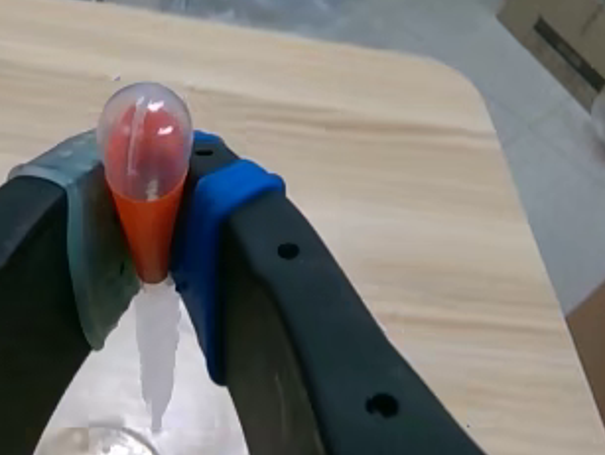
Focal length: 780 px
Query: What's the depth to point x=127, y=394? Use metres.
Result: Approximately 0.359 m
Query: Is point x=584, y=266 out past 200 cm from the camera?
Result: No
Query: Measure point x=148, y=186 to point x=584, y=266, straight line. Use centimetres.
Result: Approximately 153.9 cm
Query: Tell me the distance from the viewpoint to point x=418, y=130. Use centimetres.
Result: Approximately 53.8 cm
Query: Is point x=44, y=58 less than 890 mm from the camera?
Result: Yes
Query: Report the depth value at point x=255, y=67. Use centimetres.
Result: Approximately 52.4 cm
